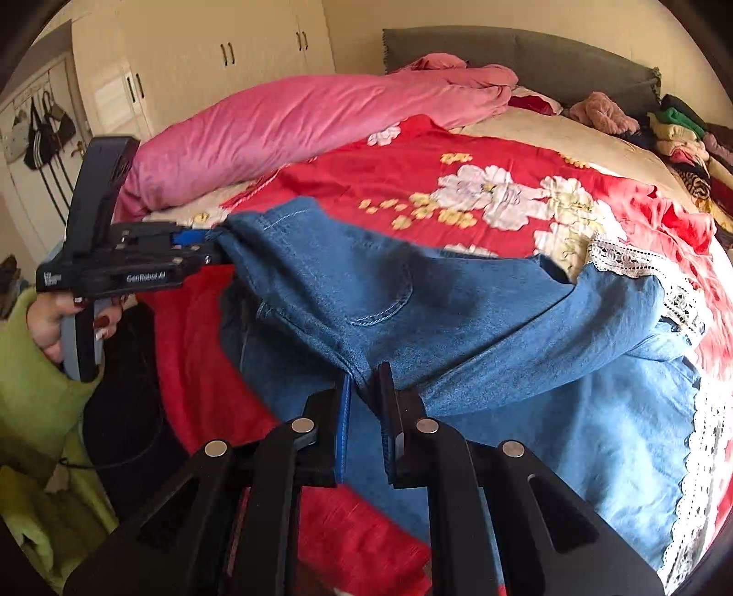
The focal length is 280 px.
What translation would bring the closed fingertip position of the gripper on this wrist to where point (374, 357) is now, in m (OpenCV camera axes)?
(0.004, -0.006, 0.023)

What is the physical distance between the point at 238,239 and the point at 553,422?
24.4 cm

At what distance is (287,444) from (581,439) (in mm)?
172

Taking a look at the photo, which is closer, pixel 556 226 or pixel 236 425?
pixel 236 425

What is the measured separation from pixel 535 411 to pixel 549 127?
1.192 meters

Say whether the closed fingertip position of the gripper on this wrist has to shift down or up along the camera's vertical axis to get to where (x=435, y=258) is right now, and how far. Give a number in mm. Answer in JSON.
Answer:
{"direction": "up", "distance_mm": 65}

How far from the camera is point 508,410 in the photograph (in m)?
0.148

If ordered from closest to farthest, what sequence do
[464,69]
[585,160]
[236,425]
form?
[236,425], [585,160], [464,69]

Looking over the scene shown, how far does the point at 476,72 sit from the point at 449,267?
1522 millimetres

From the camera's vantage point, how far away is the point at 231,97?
1.458 feet

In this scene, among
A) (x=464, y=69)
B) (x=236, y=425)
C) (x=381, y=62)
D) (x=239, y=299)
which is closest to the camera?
(x=236, y=425)

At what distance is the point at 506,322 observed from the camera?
13.7cm

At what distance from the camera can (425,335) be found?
151 mm

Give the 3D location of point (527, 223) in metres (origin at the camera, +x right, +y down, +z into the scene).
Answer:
(0.186, -0.088, 0.274)

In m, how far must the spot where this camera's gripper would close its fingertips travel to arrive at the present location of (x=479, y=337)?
0.063

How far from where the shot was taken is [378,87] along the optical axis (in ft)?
1.915

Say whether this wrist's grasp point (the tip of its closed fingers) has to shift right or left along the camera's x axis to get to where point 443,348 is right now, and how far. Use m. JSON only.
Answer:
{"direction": "right", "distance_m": 0.041}

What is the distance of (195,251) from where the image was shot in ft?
0.581

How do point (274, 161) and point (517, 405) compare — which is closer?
point (517, 405)

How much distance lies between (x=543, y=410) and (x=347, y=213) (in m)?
0.308

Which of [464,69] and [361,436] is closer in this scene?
[361,436]

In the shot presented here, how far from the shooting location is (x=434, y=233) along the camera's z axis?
287mm

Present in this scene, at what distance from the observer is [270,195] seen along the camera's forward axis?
1.457 ft

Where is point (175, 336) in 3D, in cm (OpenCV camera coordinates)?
(-20.1, 3.7, 25.0)

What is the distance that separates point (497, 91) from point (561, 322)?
1.501 meters

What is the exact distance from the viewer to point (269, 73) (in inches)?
68.02

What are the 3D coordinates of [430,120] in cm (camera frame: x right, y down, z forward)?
(17.1, -46.5, 60.2)
